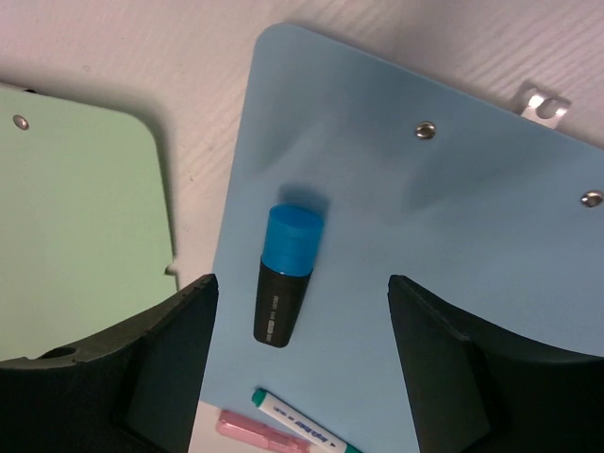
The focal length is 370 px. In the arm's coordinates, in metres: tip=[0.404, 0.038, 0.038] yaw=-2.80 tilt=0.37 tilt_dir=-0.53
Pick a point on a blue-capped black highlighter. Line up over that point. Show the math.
Blue-capped black highlighter: at (286, 274)
Going straight down, the gripper lands at: (319, 240)
Offset right in the picture ≈ -0.015 m
Offset up in the picture ≈ -0.019 m
Picture right, in the arm's axes = (cos(yaw), sin(yaw)) = (cos(-2.80), sin(-2.80)) = (-0.942, -0.335)
Picture up, in the arm's axes = (-sin(yaw), cos(yaw)) = (0.335, -0.942)
Move = offset right × picture right + offset up × picture up = -0.015 × (-0.942, -0.335) + (-0.019) × (0.335, -0.942) = (0.008, 0.023) m
New position = tip + move = (0.404, 0.038) + (0.008, 0.023) = (0.412, 0.061) m
Distance to move = √(0.008² + 0.023²) = 0.024 m
Lined up to begin with (within 0.02 m)? 0.024 ≥ 0.02, so no
